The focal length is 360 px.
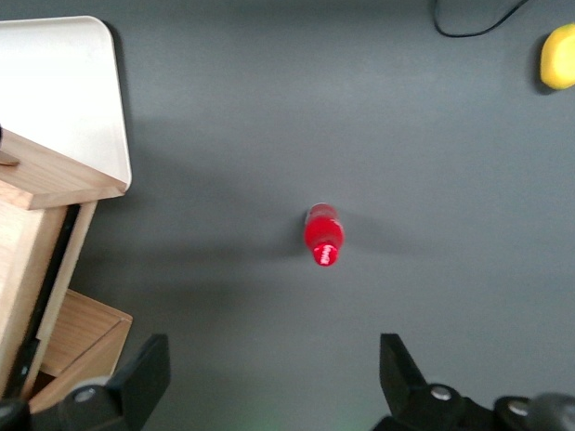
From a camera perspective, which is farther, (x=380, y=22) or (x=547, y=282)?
(x=547, y=282)

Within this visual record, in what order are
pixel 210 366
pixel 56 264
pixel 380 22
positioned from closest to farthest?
1. pixel 56 264
2. pixel 380 22
3. pixel 210 366

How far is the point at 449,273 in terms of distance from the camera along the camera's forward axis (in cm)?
58.2

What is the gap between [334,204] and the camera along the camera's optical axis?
1.874 feet

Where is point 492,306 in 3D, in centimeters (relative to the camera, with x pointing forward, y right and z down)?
(59.0, 34.5, 15.4)

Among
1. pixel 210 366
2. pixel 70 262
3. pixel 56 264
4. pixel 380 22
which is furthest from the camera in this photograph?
pixel 210 366

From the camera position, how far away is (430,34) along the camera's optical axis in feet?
1.681

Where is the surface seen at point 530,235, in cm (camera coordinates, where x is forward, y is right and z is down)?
(56.2, 39.0, 3.2)

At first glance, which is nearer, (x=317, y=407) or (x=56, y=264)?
(x=56, y=264)

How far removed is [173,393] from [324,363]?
0.289m

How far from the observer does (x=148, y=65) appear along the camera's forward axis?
54.7 centimetres

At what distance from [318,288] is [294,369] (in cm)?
16.1

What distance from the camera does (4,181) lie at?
0.278 metres

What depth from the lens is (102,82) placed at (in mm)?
555

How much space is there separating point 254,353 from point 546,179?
1.831 feet

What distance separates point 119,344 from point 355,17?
2.127 ft

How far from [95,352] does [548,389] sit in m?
0.755

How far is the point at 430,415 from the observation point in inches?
3.39

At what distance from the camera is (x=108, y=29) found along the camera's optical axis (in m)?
0.533

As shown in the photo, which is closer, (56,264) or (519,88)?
(56,264)

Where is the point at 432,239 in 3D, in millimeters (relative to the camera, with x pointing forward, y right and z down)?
(572, 234, 38)

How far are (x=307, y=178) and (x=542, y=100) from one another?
0.368 meters

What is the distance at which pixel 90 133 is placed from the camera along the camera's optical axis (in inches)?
22.56
